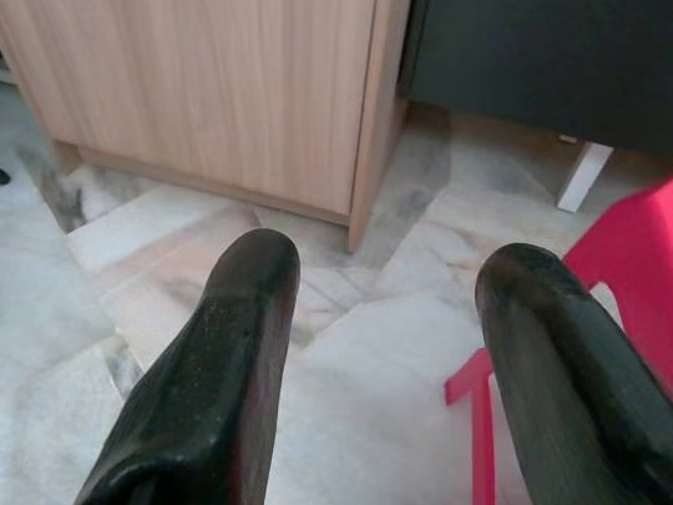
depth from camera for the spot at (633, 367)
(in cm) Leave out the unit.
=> 6.3
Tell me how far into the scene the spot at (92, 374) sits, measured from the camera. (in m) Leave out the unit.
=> 0.726
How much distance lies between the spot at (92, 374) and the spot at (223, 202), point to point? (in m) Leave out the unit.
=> 0.375
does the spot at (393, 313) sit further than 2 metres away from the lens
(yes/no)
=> No
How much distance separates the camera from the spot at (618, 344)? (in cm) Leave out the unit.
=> 6.7
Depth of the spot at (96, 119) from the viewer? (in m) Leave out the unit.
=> 0.836
